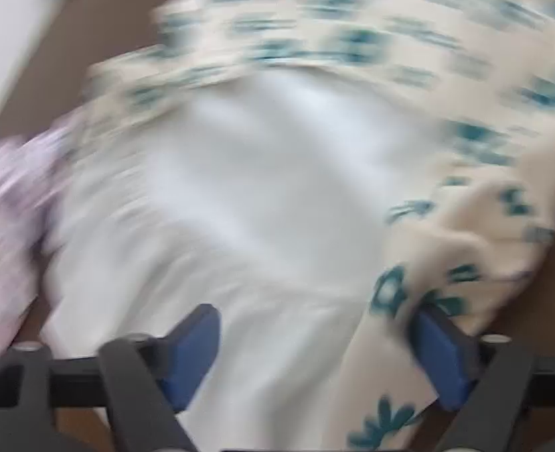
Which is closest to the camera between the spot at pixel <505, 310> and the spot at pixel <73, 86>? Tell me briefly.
The spot at pixel <505, 310> is closest.
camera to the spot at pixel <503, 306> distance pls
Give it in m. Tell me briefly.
About 0.177 m.
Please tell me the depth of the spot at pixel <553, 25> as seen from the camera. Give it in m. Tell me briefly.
Around 0.200 m.
